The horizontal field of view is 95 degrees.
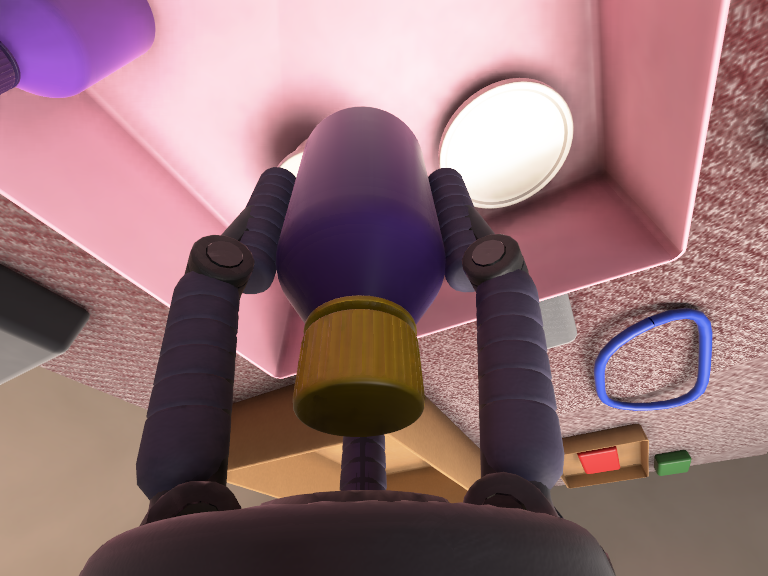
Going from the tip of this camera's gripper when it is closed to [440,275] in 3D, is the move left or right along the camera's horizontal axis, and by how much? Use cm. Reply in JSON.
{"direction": "right", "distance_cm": 2.2}

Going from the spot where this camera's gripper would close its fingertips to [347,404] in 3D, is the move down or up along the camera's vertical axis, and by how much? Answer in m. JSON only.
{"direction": "down", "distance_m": 0.039}

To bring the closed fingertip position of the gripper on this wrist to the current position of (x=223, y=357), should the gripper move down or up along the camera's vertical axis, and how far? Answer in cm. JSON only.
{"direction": "down", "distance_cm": 3.1}

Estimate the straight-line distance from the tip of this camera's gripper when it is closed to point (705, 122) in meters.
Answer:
0.204

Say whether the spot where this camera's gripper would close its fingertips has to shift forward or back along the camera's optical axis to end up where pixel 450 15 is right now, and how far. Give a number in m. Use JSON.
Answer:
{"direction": "forward", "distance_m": 0.125}

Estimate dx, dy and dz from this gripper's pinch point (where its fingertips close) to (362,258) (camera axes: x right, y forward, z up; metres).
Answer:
(0.003, -0.053, -0.011)

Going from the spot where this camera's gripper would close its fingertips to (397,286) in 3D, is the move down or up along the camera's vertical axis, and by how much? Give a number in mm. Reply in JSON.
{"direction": "down", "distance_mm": 17}

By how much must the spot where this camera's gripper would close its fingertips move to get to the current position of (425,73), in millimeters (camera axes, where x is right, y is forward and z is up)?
(41, 152, 153)

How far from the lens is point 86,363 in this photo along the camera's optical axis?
581mm

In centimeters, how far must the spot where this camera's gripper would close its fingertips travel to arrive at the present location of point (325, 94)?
21.8

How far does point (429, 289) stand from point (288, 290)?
3.5 centimetres

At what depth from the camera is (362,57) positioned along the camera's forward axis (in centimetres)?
27.1

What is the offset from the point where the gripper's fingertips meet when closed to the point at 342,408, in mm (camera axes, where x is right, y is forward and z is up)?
(0, -62, -40)

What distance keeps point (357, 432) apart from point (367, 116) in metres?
0.094

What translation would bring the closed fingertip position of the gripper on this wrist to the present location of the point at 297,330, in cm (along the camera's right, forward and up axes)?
(-9.3, 28.2, -6.7)

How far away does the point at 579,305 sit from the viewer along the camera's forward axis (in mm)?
504

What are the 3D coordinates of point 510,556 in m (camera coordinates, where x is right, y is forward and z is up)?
(0.013, 0.035, -0.027)

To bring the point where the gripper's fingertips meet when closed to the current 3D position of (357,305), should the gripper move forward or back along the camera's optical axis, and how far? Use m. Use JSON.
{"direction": "back", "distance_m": 0.056}

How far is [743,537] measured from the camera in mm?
1200
